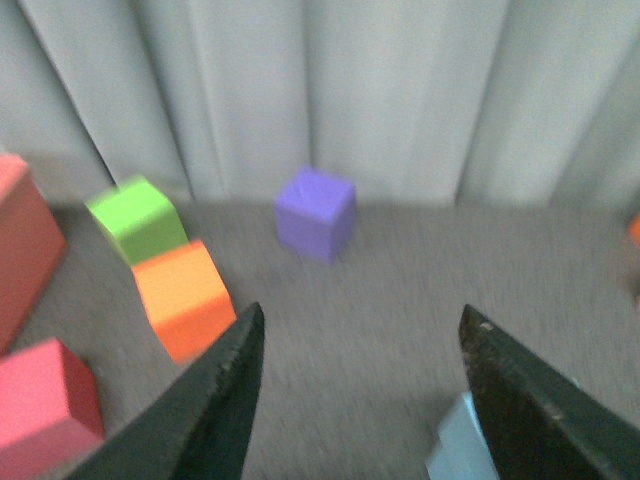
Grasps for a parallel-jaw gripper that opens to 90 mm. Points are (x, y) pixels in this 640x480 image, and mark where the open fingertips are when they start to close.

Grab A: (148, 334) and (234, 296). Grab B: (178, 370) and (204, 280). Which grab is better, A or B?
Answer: A

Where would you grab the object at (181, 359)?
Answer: [[140, 325], [234, 285]]

